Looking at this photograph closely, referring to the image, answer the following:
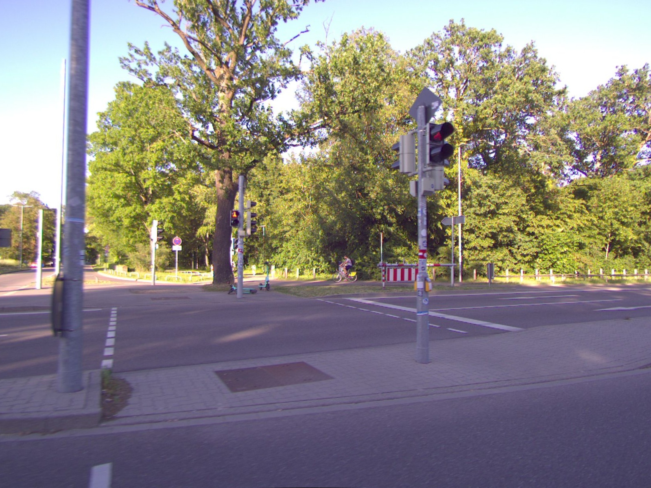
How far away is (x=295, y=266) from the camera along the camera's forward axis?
1523 inches

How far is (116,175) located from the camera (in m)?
39.9

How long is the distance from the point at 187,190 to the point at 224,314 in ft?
122

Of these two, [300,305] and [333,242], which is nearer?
[300,305]

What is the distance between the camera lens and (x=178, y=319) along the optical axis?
8.72 meters

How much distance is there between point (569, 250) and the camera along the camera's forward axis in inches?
1458

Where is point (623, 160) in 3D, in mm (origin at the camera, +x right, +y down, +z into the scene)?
(33615, -9028, 46463)

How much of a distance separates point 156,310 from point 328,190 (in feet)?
59.6

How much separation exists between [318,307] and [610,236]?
40557 mm

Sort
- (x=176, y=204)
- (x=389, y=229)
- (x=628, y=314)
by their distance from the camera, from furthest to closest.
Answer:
(x=176, y=204), (x=389, y=229), (x=628, y=314)

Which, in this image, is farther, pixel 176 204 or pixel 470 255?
pixel 176 204

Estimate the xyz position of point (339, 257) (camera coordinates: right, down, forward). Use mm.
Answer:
(1122, 1042, 31519)

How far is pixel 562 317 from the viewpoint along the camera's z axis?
10.2 metres

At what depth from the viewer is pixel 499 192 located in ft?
120

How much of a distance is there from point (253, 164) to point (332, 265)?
15.3 meters

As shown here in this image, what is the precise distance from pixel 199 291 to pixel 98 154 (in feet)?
121

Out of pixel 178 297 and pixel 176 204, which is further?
pixel 176 204

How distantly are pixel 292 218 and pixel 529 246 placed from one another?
72.2 feet

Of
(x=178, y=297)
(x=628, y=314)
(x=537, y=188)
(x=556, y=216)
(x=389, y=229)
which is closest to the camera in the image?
(x=628, y=314)

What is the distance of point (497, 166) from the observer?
136 feet

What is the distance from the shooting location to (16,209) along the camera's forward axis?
7475 cm

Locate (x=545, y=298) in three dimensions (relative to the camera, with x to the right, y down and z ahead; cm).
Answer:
(800, 190, 1482)

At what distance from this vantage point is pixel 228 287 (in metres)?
16.9
